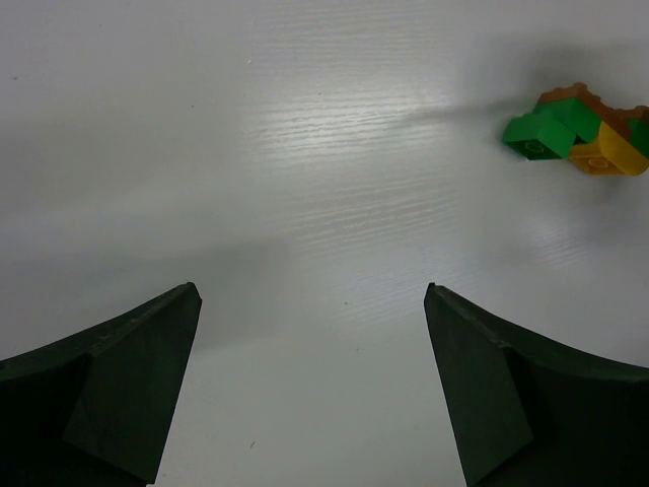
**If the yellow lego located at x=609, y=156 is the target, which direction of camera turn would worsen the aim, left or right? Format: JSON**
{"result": "left"}

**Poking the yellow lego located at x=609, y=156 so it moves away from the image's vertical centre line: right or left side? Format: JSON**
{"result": "left"}

